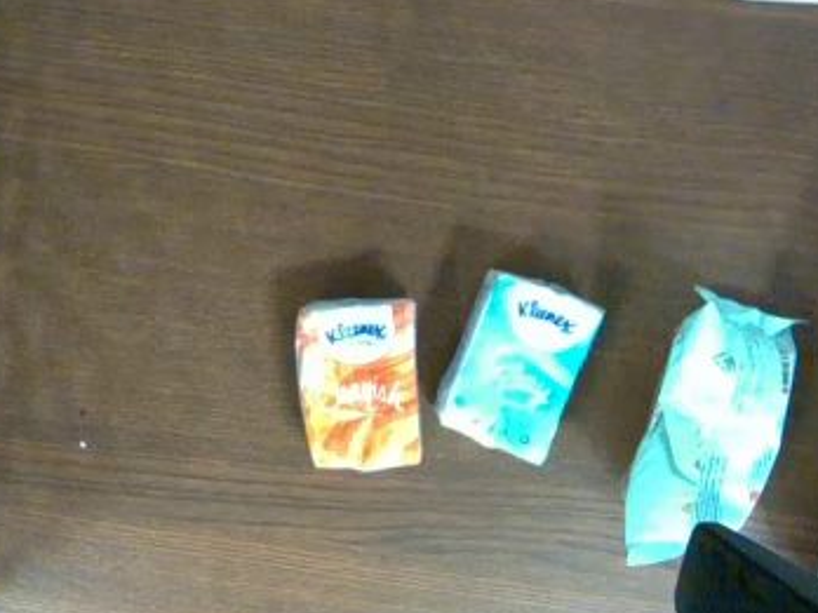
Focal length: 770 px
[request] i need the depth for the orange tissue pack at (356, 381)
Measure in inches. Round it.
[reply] Looks like 14 in.
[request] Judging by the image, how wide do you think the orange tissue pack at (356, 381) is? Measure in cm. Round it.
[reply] My estimate is 5 cm.
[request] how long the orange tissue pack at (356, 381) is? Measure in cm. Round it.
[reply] 8 cm or so.
